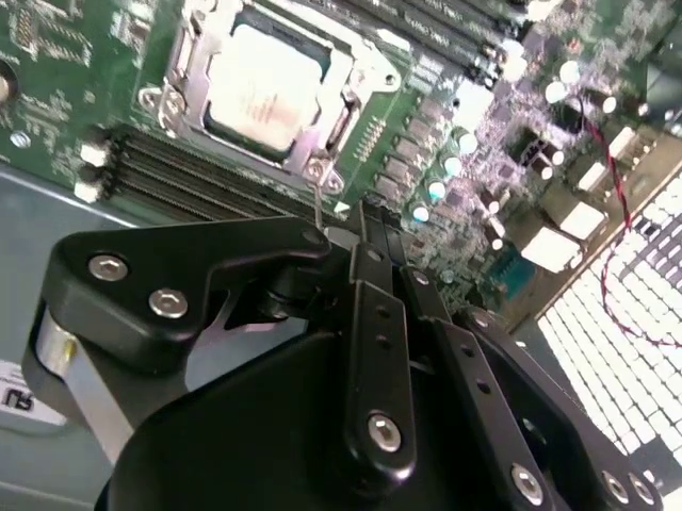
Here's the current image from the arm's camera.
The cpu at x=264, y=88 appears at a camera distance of 18 cm.
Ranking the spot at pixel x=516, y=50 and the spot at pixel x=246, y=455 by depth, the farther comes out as the spot at pixel x=516, y=50.
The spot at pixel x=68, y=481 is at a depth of 12 cm.
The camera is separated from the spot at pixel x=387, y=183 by 21 cm.
